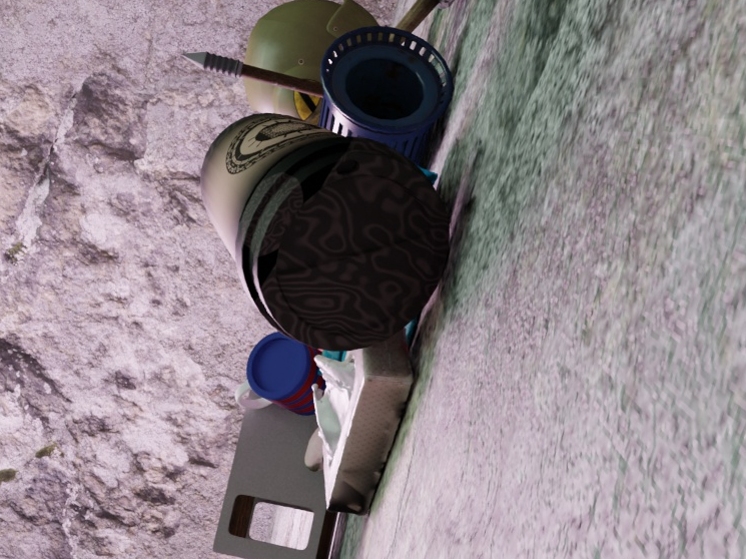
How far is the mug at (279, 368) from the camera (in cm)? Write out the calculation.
Edges: (249, 354), (323, 384)
Actual span ≈ 8.7 cm
Span in pixels = √((323 - 249)² + (384 - 354)²) = 80 px
Focal length ≈ 920 px
Distance from the camera = focal length · actual span / span in pixels = 920 · 8.7 / 80 = 100.0 cm
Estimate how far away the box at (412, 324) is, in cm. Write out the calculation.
Edges: (437, 173), (334, 360)
Actual span ≈ 21.0 cm
Span in pixels = √((437 - 334)² + (360 - 173)²) = 213 px
Distance from the camera = focal length · actual span / span in pixels = 920 · 21.0 / 213 = 90.7 cm
